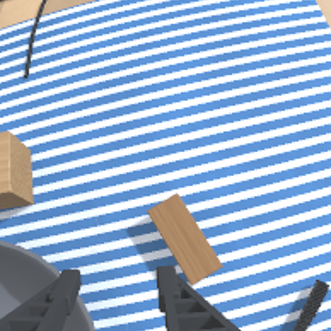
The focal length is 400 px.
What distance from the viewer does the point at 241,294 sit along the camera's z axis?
26.6cm

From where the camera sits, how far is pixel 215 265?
0.835 ft

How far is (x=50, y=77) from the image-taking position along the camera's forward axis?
32.2cm

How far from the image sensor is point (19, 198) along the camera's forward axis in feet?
0.88

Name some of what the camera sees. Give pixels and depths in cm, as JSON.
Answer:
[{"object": "bolt", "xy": [300, 325], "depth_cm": 24.6}]

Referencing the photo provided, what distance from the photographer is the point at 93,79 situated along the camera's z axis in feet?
1.05

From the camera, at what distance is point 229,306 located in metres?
0.26
